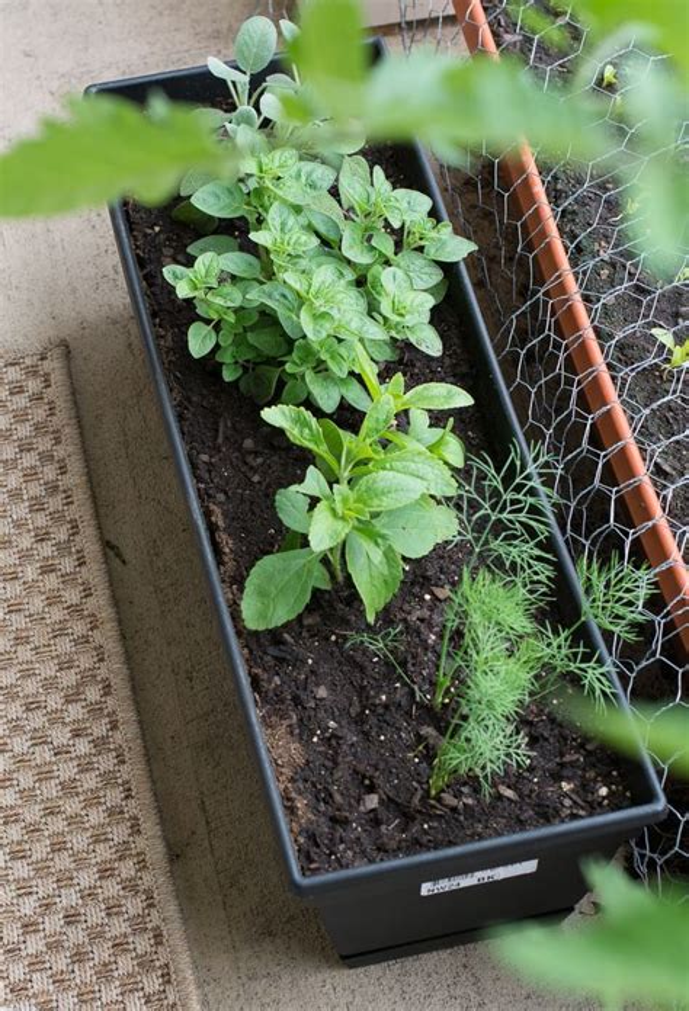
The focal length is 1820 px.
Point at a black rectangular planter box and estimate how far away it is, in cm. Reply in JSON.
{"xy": [452, 872], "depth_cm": 97.6}
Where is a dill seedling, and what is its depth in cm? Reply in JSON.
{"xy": [512, 626], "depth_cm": 100.3}
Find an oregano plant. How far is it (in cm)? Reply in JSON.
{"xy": [314, 278], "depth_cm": 102.9}
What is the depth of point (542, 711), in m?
1.012
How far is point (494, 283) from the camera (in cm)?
131.3
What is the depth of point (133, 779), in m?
1.169
